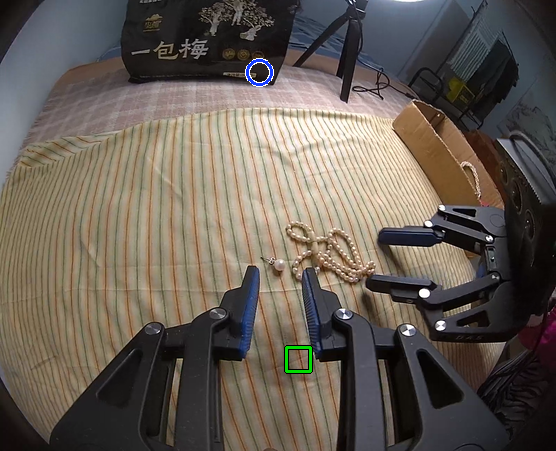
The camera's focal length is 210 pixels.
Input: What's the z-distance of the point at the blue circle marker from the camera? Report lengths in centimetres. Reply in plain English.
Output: The point at the blue circle marker sits about 24.9cm away.
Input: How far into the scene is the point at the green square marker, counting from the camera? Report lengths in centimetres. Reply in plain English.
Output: Its depth is about 12.4cm.
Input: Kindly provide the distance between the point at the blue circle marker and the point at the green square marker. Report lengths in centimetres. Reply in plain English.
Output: Best guess: 33.0cm.
